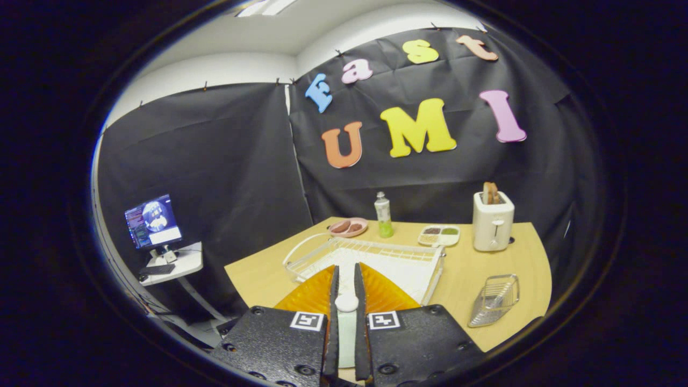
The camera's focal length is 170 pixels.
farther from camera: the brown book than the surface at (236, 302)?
I can't see the brown book here.
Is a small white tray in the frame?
yep
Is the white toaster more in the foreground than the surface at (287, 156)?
yep
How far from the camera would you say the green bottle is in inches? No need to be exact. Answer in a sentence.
It's about 27in away.
